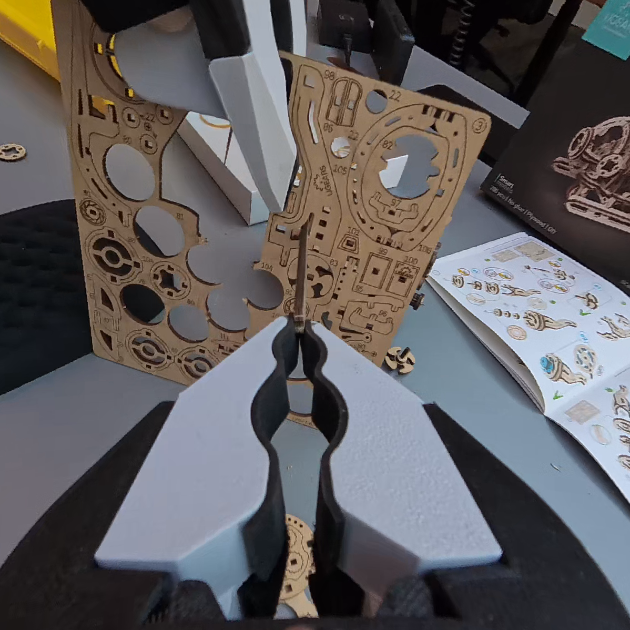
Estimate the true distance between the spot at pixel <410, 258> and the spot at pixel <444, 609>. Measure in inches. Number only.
6.0
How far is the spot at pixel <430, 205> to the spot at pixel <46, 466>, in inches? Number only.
9.0
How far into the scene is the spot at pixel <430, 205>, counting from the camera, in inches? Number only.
7.0
